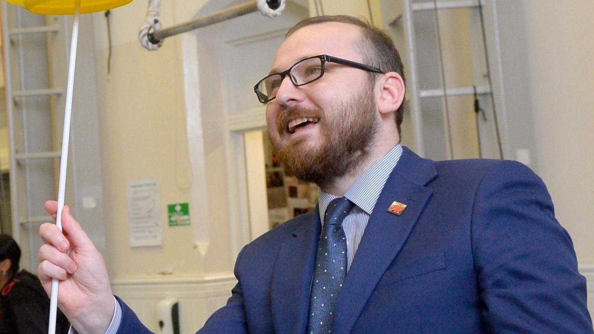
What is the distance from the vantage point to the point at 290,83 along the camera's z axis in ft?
4.82

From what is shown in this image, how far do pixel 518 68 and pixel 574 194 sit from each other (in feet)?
2.17

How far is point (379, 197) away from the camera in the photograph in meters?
1.43

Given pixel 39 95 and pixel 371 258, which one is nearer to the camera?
pixel 371 258

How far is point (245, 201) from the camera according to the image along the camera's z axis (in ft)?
17.8

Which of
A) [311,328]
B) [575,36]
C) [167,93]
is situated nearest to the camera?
[311,328]

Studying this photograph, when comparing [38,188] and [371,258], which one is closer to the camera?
[371,258]

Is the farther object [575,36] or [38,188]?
[38,188]

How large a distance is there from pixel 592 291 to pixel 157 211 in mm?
3123

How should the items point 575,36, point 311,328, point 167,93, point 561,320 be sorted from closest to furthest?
point 561,320
point 311,328
point 575,36
point 167,93

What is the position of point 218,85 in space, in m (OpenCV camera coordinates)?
(-0.59, -0.62, 5.37)

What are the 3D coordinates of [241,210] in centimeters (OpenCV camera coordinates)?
(-43, 33, 542)

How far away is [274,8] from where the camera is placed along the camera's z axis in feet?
11.1

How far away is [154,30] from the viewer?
4082 mm

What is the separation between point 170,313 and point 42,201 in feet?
4.41

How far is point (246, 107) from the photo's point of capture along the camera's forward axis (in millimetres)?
5414

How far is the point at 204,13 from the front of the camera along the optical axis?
5191mm

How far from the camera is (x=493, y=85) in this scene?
3.45m

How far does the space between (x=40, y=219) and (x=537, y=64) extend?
3.63 meters

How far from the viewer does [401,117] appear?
167 centimetres

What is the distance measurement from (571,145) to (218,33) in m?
2.93

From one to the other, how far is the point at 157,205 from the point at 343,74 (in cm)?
393

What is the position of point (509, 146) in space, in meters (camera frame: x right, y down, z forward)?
(1.01, -0.10, 3.39)
